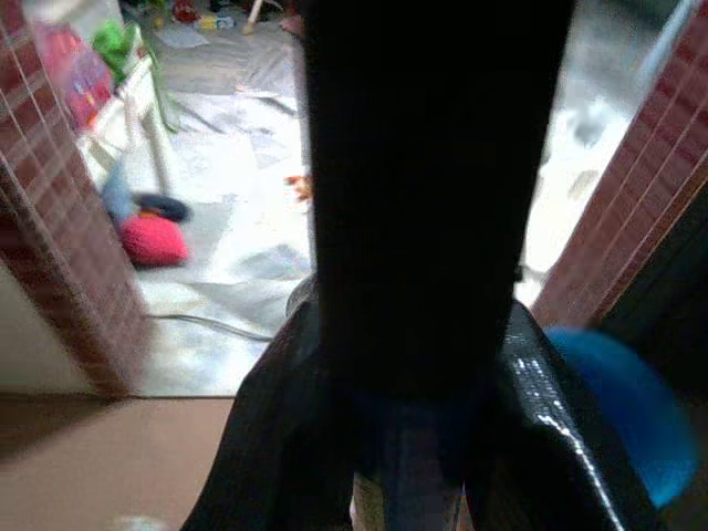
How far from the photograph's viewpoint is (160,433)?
32.14 inches

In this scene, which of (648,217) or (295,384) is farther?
(648,217)

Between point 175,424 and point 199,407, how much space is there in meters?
0.050

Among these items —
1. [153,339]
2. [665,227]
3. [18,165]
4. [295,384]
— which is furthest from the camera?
[153,339]

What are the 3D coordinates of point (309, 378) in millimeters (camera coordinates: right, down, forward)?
(-6, 16, 62)

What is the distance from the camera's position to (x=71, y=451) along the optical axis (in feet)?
2.605

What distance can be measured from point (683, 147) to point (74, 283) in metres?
0.843

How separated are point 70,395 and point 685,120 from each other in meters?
1.092

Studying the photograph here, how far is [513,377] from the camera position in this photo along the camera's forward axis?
6.2 centimetres

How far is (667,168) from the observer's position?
1.986ft

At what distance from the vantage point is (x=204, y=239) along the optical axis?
1.137m

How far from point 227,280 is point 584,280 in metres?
0.751

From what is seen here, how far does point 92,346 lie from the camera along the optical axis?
732 mm

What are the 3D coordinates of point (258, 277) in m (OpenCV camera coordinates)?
(-0.230, 0.044, 1.064)

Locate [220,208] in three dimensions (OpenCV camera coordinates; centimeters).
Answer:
(-36.6, -13.6, 122.1)

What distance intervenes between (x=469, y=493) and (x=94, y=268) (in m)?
0.754

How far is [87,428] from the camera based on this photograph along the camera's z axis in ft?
2.681

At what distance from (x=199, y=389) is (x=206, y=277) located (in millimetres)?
284

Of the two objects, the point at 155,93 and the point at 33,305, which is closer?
the point at 33,305

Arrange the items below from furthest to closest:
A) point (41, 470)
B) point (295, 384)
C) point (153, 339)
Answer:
point (153, 339) → point (41, 470) → point (295, 384)

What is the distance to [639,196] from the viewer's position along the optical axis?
0.661 metres

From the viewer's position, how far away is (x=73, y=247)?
632mm
